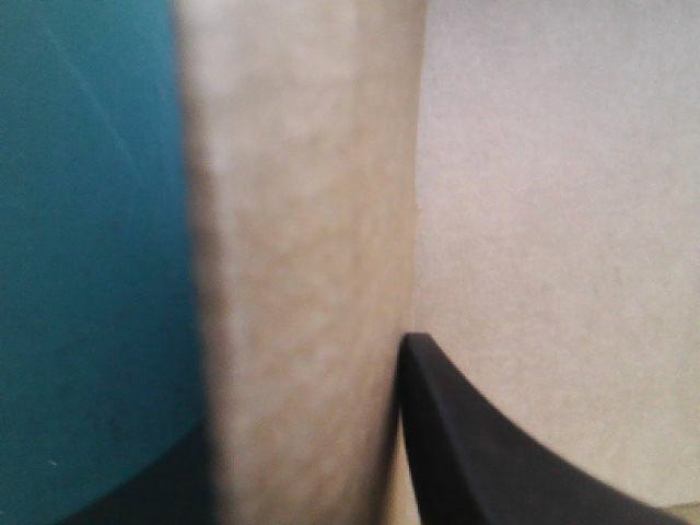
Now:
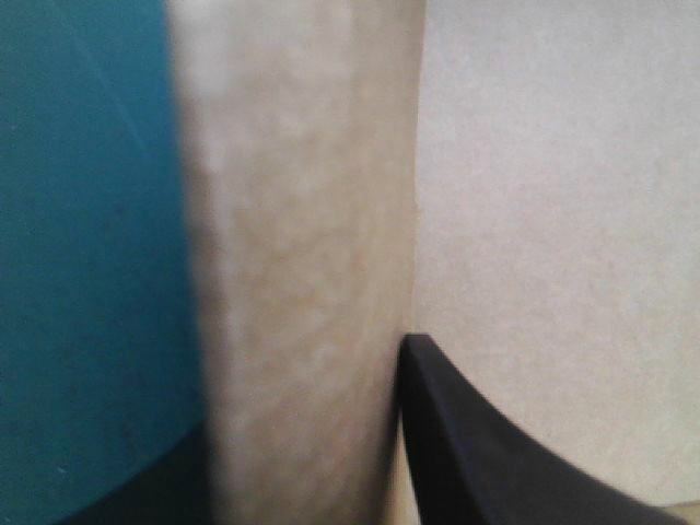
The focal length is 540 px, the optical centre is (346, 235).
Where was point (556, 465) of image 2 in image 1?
on the gripper
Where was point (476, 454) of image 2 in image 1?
on the gripper
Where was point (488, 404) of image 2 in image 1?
on the gripper
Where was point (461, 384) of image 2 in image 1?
on the gripper
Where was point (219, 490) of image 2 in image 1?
on the gripper
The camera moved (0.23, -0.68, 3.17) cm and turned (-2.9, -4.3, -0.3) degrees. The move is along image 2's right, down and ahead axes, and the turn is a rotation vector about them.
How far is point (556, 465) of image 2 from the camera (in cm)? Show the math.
Match in image 1: it moves with the camera, so can't triangulate
Depth by eye ≈ 7.0 cm
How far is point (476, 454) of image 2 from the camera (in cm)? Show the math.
Match in image 1: it moves with the camera, so can't triangulate
Depth by eye ≈ 7.3 cm
